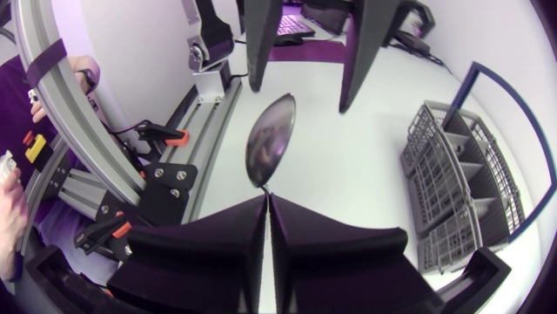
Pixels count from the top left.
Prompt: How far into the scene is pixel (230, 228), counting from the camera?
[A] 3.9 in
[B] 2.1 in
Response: B

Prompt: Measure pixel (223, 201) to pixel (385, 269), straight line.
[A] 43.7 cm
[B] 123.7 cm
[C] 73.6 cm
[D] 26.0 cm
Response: D

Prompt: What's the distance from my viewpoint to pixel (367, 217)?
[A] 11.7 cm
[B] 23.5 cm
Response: B

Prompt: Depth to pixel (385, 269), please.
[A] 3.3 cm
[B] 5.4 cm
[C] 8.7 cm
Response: A

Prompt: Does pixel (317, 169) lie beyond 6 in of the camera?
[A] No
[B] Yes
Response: B

